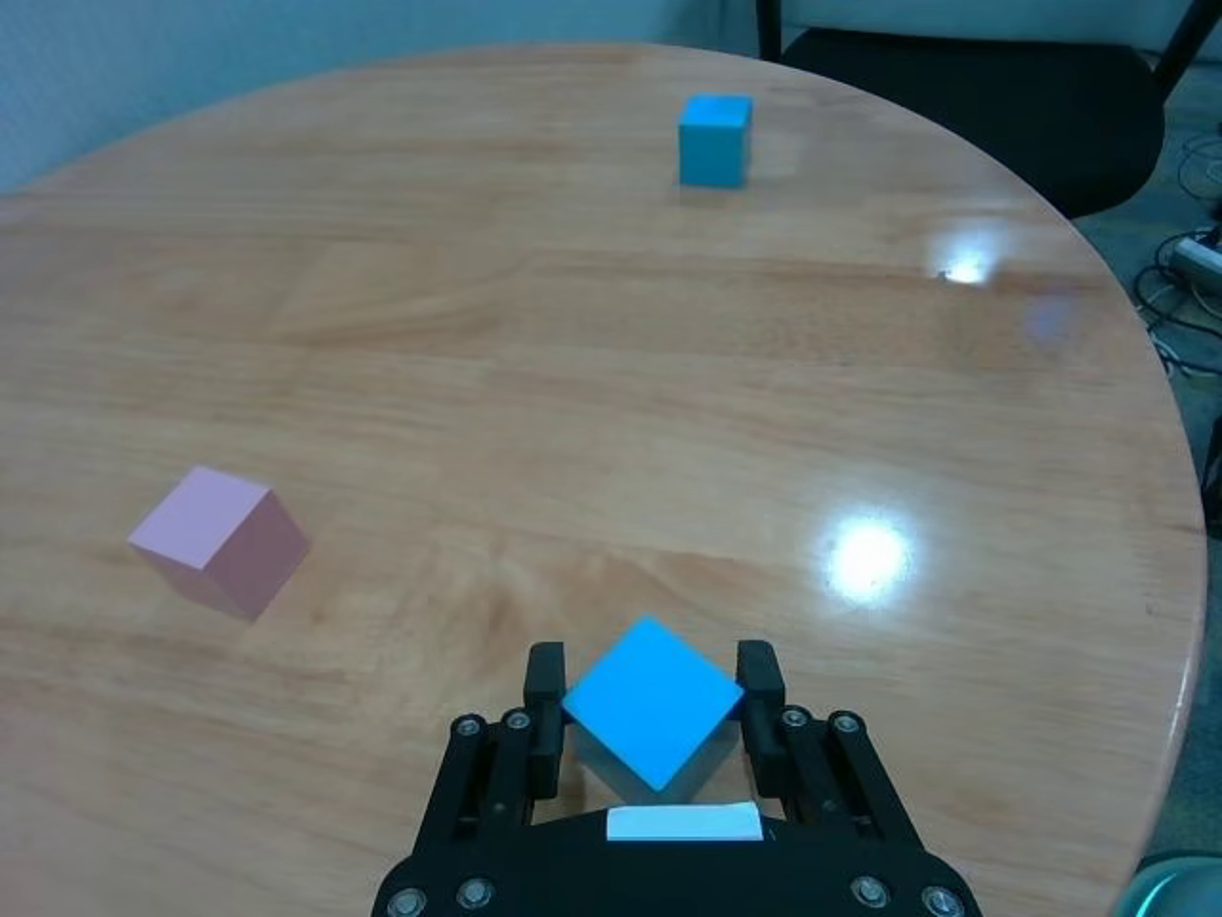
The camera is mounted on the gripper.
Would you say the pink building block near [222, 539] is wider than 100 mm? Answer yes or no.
no
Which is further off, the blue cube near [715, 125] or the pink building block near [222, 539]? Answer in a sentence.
The blue cube, it's more distant.
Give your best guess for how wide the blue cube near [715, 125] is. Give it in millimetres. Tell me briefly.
32 mm
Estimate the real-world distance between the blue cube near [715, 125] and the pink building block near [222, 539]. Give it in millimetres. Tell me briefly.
Close to 267 mm.
